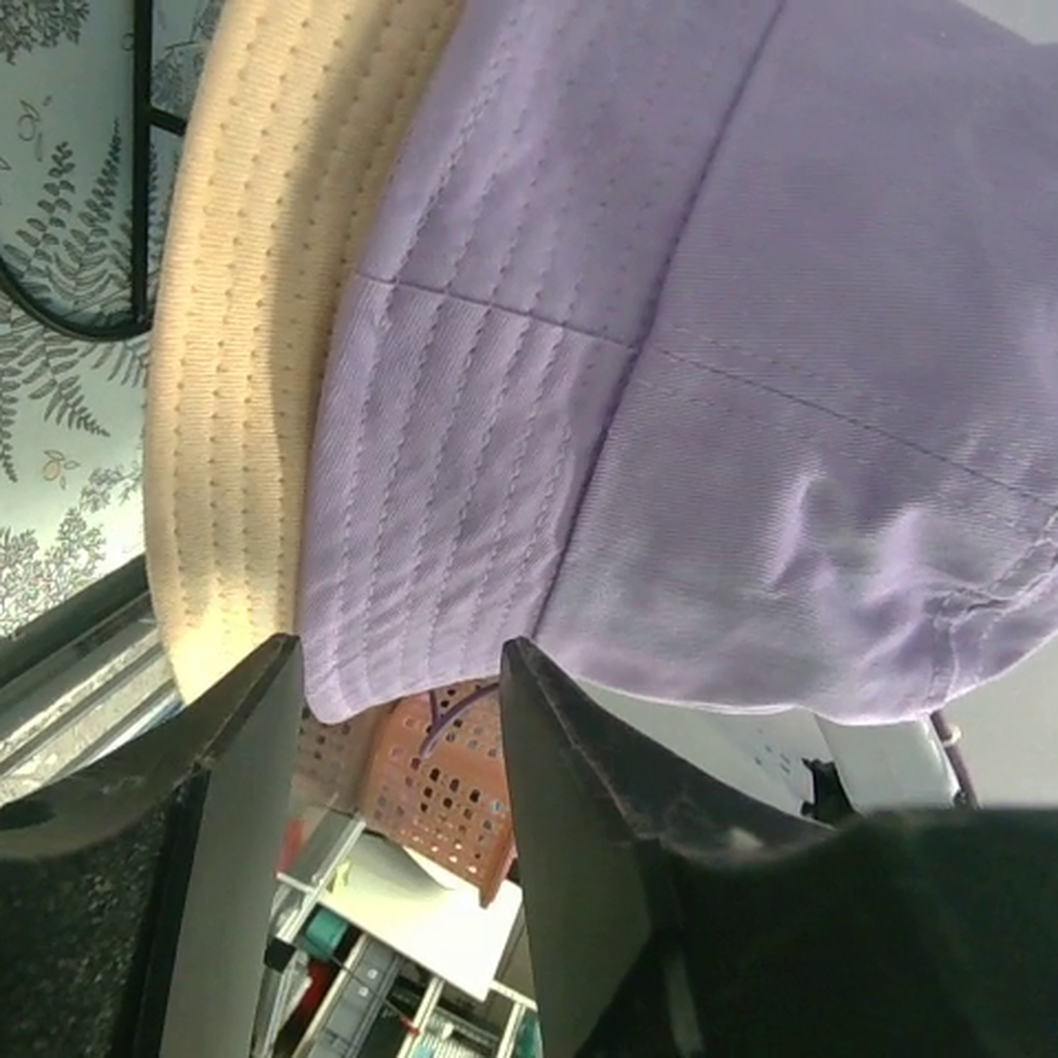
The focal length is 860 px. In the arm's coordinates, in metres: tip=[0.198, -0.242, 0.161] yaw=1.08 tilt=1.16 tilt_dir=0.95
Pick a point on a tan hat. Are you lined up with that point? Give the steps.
Tan hat: at (311, 87)
Going straight down, the gripper lands at: (149, 547)
Gap right in the image: about 0.053 m
Gap up in the image: about 0.065 m
Image right, in the arm's axes = (cos(yaw), sin(yaw)) = (cos(1.08), sin(1.08)) = (0.471, 0.882)
Image up, in the arm's axes = (-sin(yaw), cos(yaw)) = (-0.882, 0.471)
Move = gap right * image right + gap up * image up = 0.053 * (0.471, 0.882) + 0.065 * (-0.882, 0.471) = (-0.032, 0.077) m
New position = tip + move = (0.198, -0.242) + (-0.032, 0.077) = (0.166, -0.165) m
Length of the move = sqrt((-0.032)^2 + 0.077^2) = 0.083 m
Lined up (within 0.02 m)? 0.083 >= 0.02, so no
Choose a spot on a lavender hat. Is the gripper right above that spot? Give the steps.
Lavender hat: at (724, 375)
Going straight down, the gripper lands at: (149, 547)
Gap right in the image: about 0.062 m
Gap up in the image: about 0.024 m
Image right, in the arm's axes = (cos(yaw), sin(yaw)) = (cos(1.08), sin(1.08)) = (0.471, 0.882)
Image up, in the arm's axes = (-sin(yaw), cos(yaw)) = (-0.882, 0.471)
Move = gap right * image right + gap up * image up = 0.062 * (0.471, 0.882) + 0.024 * (-0.882, 0.471) = (0.008, 0.066) m
New position = tip + move = (0.198, -0.242) + (0.008, 0.066) = (0.206, -0.176) m
Length of the move = sqrt(0.008^2 + 0.066^2) = 0.066 m
Lined up (within 0.02 m)? 0.066 >= 0.02, so no
